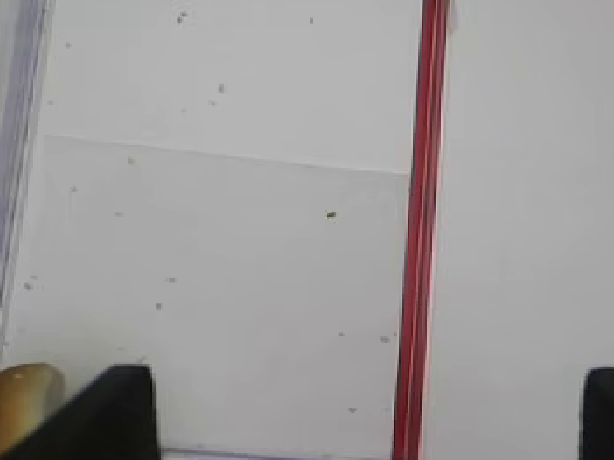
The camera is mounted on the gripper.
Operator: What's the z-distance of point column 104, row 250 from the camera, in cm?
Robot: 34.2 cm
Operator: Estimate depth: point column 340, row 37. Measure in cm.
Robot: 34.3 cm
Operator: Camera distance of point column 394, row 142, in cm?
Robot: 33.5 cm
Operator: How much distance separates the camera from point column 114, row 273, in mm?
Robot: 340 mm
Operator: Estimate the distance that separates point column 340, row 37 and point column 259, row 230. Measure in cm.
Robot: 8.4 cm
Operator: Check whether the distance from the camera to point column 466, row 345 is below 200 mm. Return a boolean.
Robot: false
